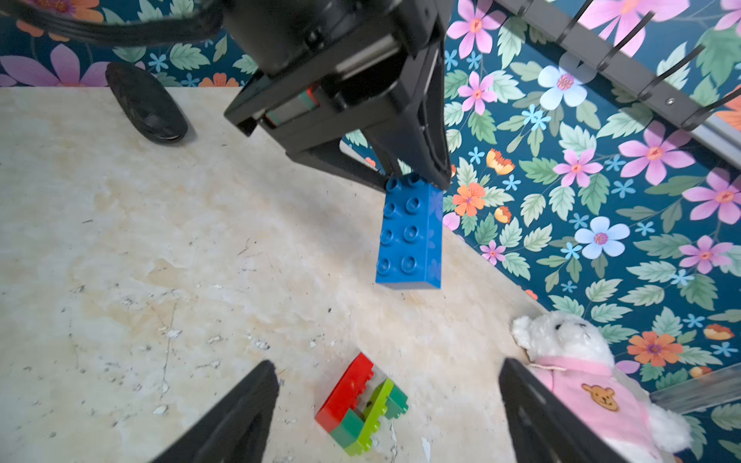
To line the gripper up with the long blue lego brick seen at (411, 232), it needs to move 0.015 metres right.
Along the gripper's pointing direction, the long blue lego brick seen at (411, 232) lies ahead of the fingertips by 0.064 metres.
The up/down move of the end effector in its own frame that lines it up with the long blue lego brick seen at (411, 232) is 0.021 metres up.
